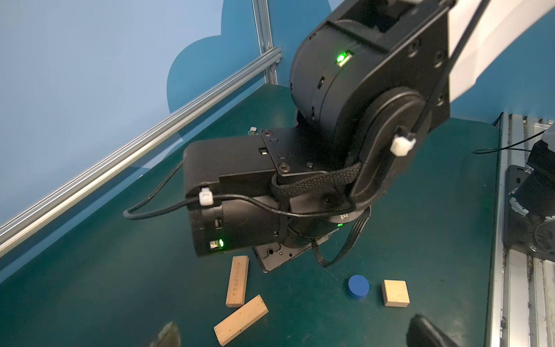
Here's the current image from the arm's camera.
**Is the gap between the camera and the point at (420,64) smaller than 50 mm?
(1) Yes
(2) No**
2

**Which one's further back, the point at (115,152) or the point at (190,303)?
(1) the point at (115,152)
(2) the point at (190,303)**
1

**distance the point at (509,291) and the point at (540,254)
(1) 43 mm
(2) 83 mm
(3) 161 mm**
2

